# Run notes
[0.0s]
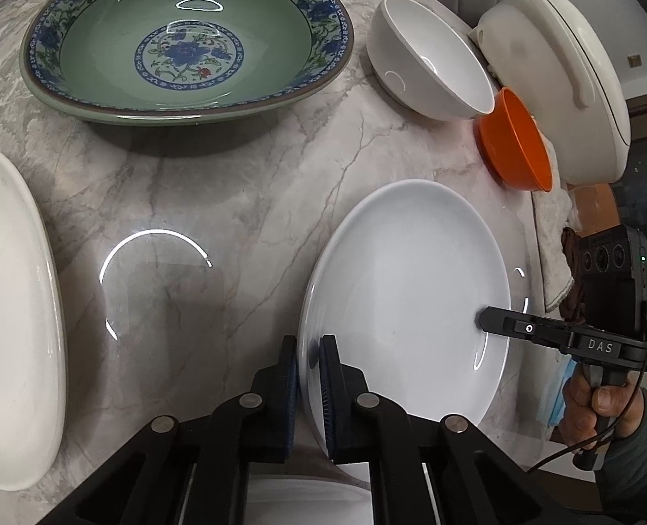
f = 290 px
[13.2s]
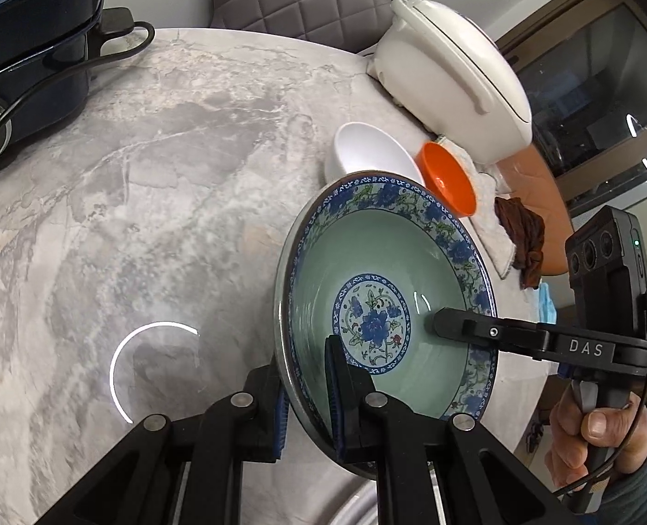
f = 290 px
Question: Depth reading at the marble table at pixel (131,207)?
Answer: About 17.0cm from the camera.

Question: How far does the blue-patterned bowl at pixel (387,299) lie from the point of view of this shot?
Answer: Around 16.5cm.

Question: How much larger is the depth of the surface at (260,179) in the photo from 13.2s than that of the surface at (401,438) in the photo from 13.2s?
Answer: My estimate is 17.6cm.

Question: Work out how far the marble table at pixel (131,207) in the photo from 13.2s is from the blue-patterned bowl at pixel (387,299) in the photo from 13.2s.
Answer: About 18.8cm, straight-line.

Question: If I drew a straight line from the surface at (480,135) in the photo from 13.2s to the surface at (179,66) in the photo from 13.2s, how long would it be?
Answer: That's roughly 44.2cm.

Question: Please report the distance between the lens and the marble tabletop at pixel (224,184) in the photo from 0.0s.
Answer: That's 10.4cm.

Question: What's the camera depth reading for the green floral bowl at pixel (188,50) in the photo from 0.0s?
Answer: Approximately 9.9cm.

